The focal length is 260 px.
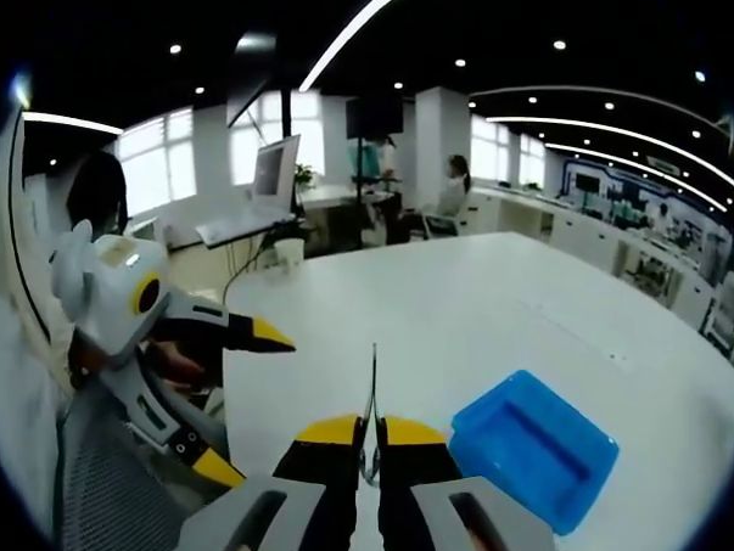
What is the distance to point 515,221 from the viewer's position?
302.0cm

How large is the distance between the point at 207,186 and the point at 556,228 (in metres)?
4.819

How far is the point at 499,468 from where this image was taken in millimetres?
147

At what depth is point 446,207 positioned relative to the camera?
81.41 inches

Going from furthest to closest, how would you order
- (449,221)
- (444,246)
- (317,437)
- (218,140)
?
(218,140)
(449,221)
(444,246)
(317,437)

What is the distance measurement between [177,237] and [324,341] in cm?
449.3

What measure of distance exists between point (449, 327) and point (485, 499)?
0.390 m

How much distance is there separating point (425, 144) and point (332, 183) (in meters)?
1.717

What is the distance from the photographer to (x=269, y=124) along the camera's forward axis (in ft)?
11.444

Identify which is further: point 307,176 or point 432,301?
point 307,176

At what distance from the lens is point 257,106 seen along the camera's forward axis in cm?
327.9

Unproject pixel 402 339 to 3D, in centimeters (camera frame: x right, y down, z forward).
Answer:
(5.5, 10.0, 38.9)

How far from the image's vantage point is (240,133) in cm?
335.8

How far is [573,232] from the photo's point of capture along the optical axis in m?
1.906

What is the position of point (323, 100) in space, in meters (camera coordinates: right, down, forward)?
(-0.745, -3.029, 3.650)

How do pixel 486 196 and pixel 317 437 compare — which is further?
pixel 486 196

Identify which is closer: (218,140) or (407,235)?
(407,235)

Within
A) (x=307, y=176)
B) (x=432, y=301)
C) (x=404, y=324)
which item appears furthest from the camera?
(x=307, y=176)

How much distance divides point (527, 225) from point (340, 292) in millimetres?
3583

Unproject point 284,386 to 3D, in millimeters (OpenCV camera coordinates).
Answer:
(-108, 142, 301)

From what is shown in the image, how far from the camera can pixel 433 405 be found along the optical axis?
0.271 meters

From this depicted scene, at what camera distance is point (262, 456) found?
204mm

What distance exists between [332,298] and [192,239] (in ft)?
14.110
